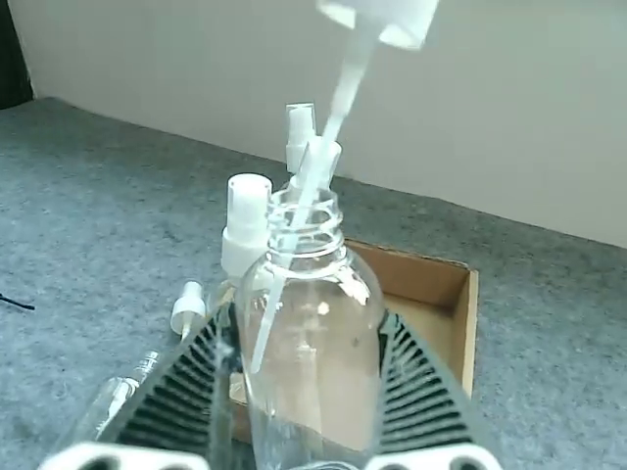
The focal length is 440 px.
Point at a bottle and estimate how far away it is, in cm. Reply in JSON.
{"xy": [312, 394], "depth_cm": 11.5}
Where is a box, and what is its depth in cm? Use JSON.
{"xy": [432, 293], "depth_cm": 33.4}
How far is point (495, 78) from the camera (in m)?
0.401
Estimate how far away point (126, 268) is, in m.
0.357
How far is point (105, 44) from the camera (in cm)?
57.6
